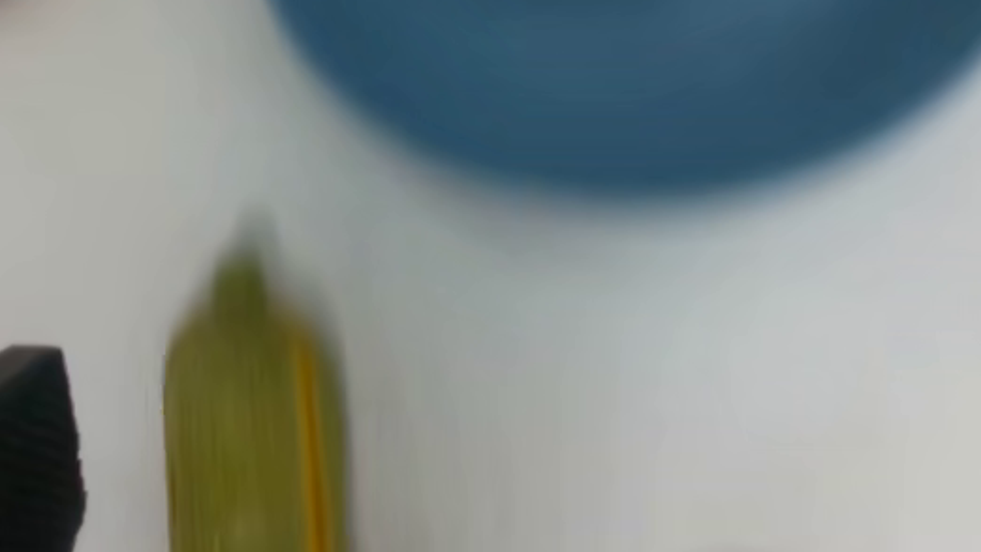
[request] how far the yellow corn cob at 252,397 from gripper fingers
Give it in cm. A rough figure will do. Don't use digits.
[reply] nineteen centimetres
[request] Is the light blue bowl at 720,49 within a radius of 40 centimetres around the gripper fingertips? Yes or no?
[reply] yes
